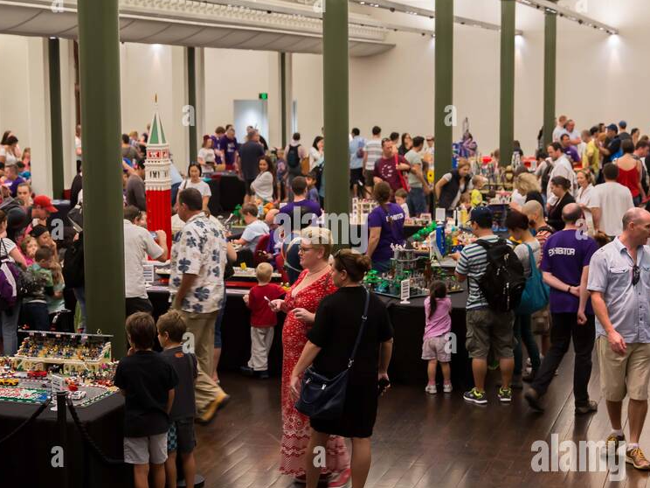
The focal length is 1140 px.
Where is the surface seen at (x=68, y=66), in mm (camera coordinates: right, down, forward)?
(-4959, -3436, 22054)

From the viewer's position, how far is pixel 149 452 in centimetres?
620

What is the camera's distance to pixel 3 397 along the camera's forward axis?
638 centimetres

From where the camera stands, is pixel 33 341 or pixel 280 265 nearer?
pixel 33 341

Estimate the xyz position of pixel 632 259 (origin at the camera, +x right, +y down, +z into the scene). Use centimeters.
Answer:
(191, 10, 709)

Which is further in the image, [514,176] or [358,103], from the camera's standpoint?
[358,103]

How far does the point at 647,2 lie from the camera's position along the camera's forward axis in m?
28.8

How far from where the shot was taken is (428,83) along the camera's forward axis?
31.8 m

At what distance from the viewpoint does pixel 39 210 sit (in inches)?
438

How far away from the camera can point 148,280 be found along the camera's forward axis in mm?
9584

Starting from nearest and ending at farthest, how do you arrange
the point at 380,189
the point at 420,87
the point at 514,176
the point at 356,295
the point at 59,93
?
the point at 356,295
the point at 380,189
the point at 514,176
the point at 59,93
the point at 420,87

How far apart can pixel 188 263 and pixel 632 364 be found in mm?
3088

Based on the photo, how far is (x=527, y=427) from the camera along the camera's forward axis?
8.25 meters

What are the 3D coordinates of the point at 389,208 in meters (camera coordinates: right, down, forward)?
(0.59, -0.32, 10.43)

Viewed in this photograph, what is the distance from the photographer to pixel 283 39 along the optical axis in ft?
80.1

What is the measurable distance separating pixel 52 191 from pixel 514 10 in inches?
372

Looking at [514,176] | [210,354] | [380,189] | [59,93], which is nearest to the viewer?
[210,354]

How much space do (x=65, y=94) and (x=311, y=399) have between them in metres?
16.7

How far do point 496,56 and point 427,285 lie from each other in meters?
21.9

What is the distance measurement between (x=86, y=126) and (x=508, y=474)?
11.8ft

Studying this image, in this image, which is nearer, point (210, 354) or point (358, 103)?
point (210, 354)

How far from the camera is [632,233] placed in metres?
7.04

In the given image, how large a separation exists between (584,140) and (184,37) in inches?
285
